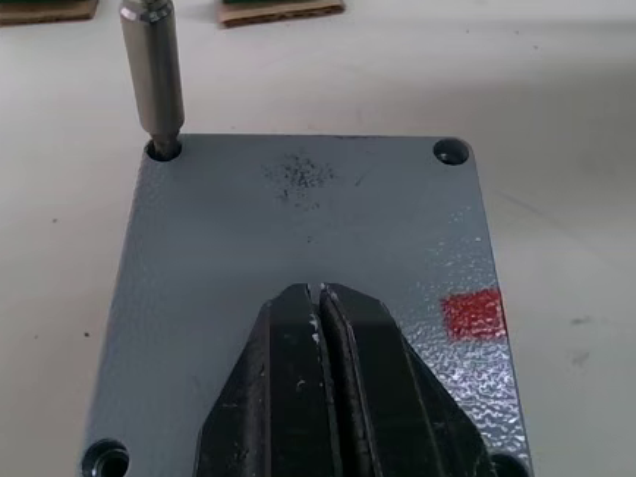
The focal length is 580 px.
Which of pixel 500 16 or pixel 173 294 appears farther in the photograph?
pixel 500 16

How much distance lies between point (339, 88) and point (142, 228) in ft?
0.418

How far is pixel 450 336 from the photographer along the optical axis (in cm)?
10.2

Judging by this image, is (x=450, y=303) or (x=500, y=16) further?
(x=500, y=16)

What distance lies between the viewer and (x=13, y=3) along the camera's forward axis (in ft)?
0.762

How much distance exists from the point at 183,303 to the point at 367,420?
4.9 centimetres

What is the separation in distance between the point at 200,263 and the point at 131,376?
24mm

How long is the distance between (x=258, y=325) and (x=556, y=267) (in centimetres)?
11.9

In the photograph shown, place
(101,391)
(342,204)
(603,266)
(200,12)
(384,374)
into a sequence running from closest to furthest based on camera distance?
1. (384,374)
2. (101,391)
3. (342,204)
4. (603,266)
5. (200,12)

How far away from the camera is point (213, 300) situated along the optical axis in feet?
0.338

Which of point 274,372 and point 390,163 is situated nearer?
point 274,372

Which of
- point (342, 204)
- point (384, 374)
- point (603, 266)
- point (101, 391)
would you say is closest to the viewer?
point (384, 374)

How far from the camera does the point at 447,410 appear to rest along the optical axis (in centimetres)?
6.9

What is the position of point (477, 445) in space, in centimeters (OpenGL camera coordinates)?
(1.7, -2.3, -6.5)

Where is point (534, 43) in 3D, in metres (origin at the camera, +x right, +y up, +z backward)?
(0.085, 0.077, -0.239)

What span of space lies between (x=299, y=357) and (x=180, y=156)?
0.062m

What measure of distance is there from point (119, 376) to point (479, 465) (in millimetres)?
60

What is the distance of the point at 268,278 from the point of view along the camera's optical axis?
10.6 centimetres

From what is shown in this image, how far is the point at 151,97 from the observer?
110 mm

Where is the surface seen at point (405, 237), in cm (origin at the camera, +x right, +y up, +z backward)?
(1.6, 0.0, -11.3)

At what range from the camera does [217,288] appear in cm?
10.4

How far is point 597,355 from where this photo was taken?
0.534 ft

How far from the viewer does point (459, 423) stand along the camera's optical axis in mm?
67
